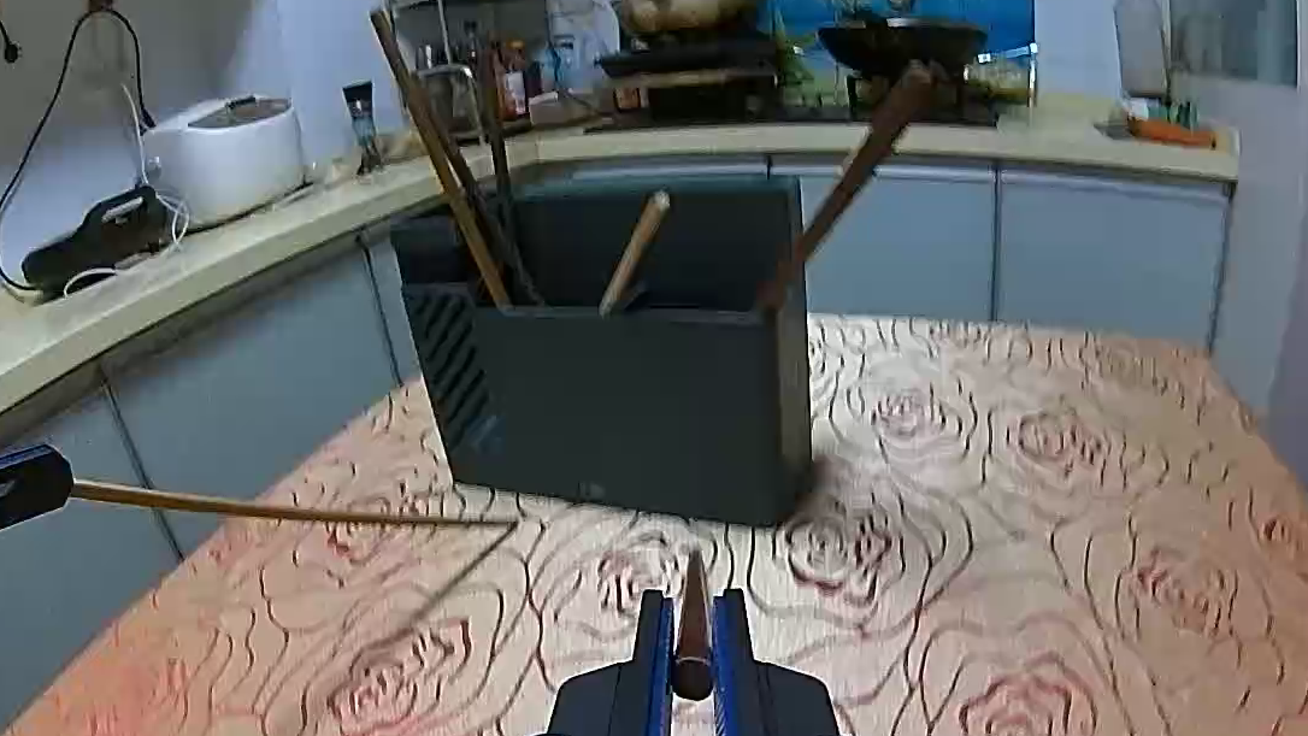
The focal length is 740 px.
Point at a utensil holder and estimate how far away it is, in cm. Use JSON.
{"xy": [675, 402], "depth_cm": 35.4}
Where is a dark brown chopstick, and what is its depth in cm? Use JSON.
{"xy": [909, 93], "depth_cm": 23.2}
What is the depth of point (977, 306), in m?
1.127
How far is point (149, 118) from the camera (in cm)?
108.6
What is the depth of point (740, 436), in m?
0.351
